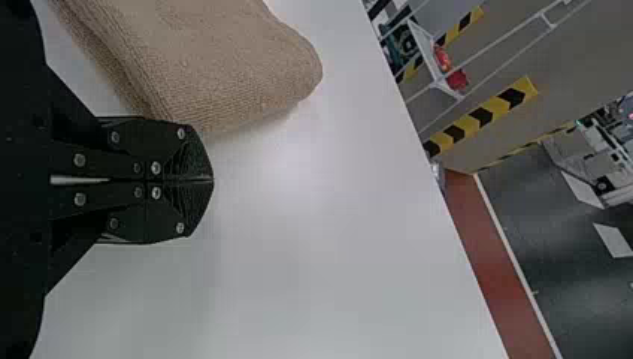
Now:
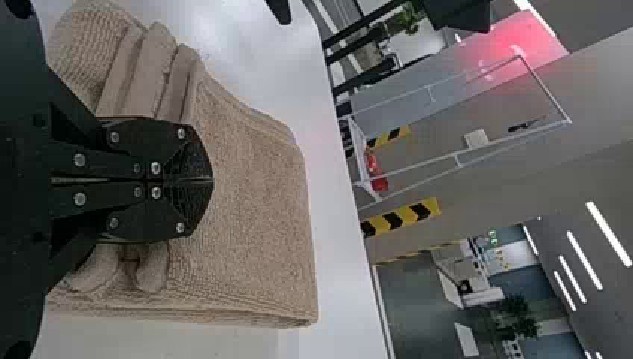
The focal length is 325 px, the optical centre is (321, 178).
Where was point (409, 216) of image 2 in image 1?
[500, 105]
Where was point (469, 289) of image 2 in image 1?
[609, 186]
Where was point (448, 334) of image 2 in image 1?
[589, 237]
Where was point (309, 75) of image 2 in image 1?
out of view
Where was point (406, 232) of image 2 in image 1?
[502, 124]
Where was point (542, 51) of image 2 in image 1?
out of view
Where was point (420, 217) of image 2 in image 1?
[513, 104]
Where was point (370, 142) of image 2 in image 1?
[440, 41]
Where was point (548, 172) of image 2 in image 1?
out of view
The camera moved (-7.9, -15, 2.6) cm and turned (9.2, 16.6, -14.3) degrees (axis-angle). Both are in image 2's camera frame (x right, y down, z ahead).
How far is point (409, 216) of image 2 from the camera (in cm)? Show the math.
In image 1: (500, 105)
Lens distortion: small
Corrected for the turn = (500, 105) rotated by (-9.2, -16.6, 14.3) degrees = (395, 193)
Disparity in y = 193 - 216 = -23 px
Pixels from centre = 193 - 178 = 15 px
Depth = (focal length × move down - pixels from centre × move ahead) / disparity = (325 × (-15) - 15 × 2.6) / (-23) = (-4875 - 39) / (-23) = -4914 / (-23) = 213.7 cm
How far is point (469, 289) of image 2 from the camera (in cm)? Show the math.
In image 1: (609, 186)
Lens distortion: small
Corrected for the turn = (609, 186) rotated by (-9.2, -16.6, 14.3) degrees = (464, 283)
Disparity in y = 283 - 289 = -6 px, too small to triangulate
Depth ≈ 813.7 cm
